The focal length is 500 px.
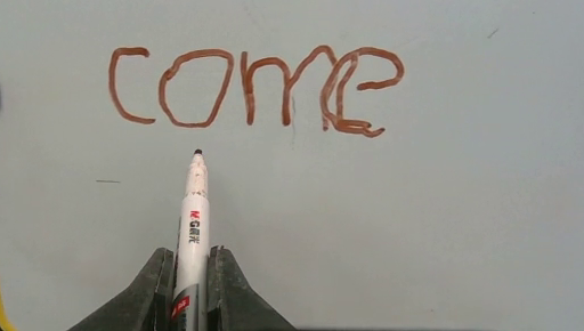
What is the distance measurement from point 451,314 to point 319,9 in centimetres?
17.7

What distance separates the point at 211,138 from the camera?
0.23m

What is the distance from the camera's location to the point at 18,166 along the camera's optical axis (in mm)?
225

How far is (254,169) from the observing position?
23.5cm

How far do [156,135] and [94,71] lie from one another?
4.0 cm

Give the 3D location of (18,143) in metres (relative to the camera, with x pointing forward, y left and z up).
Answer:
(0.221, 0.131, 0.011)

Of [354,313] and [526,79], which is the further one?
[354,313]

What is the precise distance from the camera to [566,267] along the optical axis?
27.0 cm

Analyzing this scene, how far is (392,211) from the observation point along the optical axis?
249 mm

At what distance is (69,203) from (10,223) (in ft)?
0.11

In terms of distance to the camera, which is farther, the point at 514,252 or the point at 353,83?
the point at 514,252

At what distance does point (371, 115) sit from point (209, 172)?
0.257 feet

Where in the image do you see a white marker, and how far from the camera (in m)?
(194,214), 0.153 m

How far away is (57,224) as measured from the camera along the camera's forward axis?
0.781 ft

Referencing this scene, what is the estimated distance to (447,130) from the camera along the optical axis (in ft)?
0.77

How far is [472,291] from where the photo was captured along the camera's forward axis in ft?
0.90

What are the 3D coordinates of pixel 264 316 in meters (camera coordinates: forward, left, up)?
(0.089, 0.005, -0.028)

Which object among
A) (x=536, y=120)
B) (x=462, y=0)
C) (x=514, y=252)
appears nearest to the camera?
(x=462, y=0)
